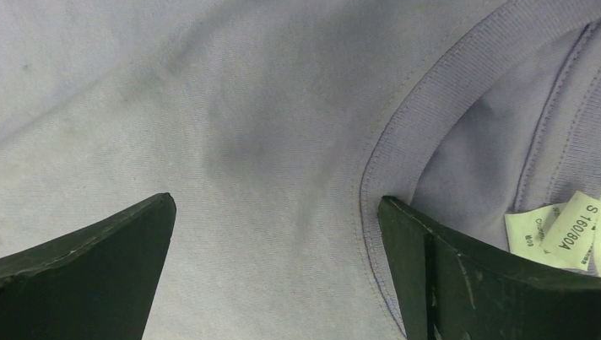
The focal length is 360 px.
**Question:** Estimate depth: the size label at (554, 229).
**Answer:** around 136 mm

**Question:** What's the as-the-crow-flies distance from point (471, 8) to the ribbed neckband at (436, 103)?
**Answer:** around 33 mm

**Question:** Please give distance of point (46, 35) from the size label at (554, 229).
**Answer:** around 238 mm

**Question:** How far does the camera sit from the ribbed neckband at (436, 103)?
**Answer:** around 134 mm

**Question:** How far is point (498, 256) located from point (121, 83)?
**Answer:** around 167 mm

